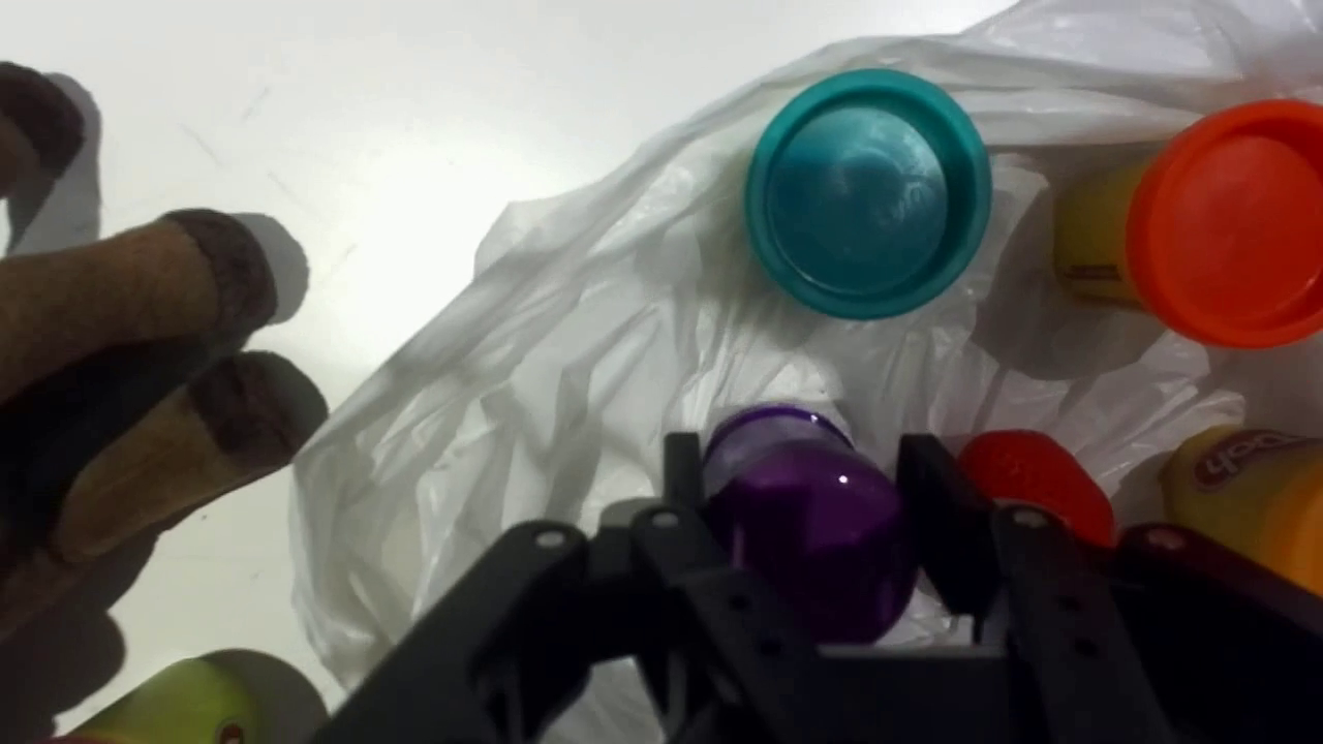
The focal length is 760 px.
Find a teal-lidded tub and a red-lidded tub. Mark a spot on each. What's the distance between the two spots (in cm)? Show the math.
Teal-lidded tub: at (867, 191), depth ≈ 16.1 cm
Red-lidded tub: at (1235, 222), depth ≈ 16.3 cm
Gap across the image ≈ 7.9 cm
Depth gap = 16.3 - 16.1 = 0.2 cm
Total distance = √(gap across the image² + depth gap²) = √(7.9² + 0.2²) = 7.9 cm
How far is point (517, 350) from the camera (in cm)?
17.9
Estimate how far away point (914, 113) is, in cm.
15.7
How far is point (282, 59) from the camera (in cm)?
20.5
